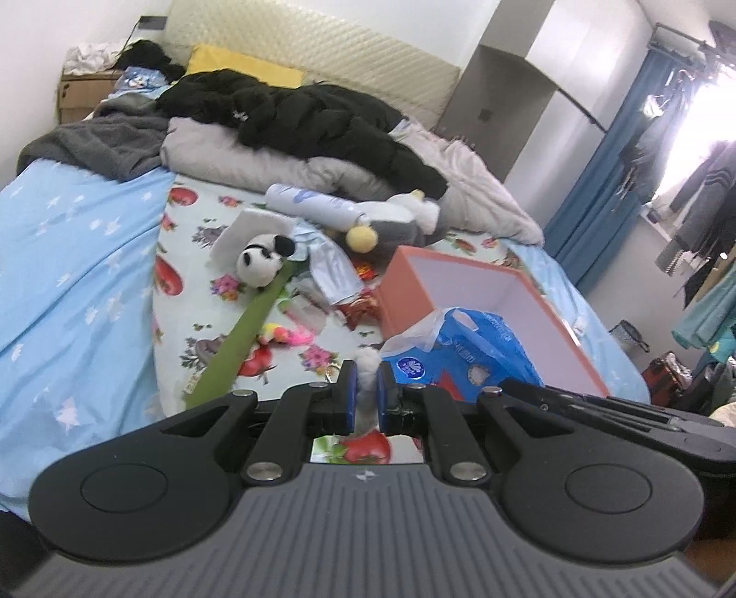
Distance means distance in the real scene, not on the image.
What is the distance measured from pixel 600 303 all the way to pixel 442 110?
1928 millimetres

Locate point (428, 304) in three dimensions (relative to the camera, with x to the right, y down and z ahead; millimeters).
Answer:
(84, 19, 472)

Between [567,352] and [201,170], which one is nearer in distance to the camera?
[567,352]

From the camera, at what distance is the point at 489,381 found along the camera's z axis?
215mm

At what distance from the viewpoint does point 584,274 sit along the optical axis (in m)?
2.360

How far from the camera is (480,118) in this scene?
225.2 cm

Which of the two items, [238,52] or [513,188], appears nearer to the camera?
[238,52]

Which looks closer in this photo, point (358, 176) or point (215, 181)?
point (215, 181)

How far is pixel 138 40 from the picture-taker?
122.1 centimetres

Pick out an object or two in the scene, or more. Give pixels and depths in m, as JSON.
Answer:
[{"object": "pink toy", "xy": [289, 335], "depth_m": 0.487}, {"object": "grey-white penguin plush", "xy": [395, 221], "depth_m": 0.680}, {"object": "panda plush", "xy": [261, 262], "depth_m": 0.475}, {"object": "open orange box", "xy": [483, 294], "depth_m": 0.703}, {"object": "white bottle", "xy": [313, 202], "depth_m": 0.656}, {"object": "green stalk", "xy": [243, 340], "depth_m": 0.431}]

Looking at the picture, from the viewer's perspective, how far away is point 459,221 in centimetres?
101.6

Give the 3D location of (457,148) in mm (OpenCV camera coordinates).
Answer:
(423, -670, 1490)

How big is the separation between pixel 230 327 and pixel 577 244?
2.684 metres

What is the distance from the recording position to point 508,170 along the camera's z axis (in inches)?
83.79

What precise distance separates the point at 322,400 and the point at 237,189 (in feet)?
2.464

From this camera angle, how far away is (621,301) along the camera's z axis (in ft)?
7.028

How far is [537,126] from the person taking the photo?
1905mm

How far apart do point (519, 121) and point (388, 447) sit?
7.711 feet
